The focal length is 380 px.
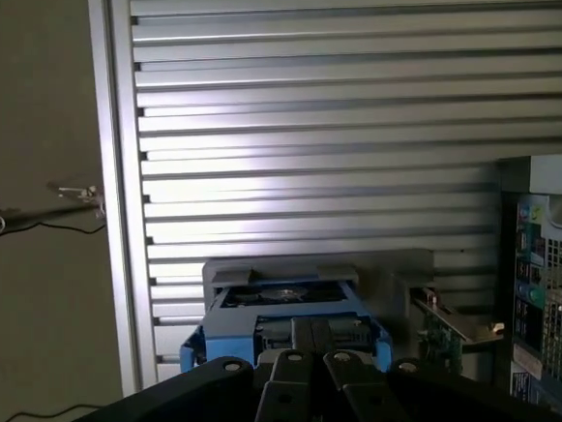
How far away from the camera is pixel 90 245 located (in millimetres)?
1225

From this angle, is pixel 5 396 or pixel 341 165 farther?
pixel 5 396

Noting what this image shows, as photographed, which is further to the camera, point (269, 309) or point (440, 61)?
point (440, 61)

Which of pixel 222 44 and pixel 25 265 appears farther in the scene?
pixel 25 265

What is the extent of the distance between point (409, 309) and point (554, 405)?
13.3cm

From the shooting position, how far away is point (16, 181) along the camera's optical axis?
1.224 m

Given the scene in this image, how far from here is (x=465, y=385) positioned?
92 mm

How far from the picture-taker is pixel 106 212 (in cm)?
36.1

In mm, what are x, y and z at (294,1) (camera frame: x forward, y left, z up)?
(344, -12, 187)

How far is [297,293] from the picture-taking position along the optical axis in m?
0.298

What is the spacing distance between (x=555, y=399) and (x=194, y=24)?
439 millimetres

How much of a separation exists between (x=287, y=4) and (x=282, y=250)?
223 mm

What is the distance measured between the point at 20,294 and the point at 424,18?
1.422m

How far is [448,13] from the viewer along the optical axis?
1.125 feet

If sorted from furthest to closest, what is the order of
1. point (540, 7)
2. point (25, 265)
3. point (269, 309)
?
1. point (25, 265)
2. point (540, 7)
3. point (269, 309)

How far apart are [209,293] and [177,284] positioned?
0.111 ft

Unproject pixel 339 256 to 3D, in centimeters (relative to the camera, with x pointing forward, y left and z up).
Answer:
(36.2, -5.5, -4.4)

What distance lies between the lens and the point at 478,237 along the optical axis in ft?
1.186

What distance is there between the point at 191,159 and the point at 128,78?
0.092 metres

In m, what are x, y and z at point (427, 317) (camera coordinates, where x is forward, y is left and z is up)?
(0.325, -0.126, -0.093)

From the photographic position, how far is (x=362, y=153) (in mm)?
355

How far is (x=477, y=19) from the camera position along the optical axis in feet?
1.125

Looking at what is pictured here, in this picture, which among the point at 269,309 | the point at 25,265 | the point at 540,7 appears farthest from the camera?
the point at 25,265
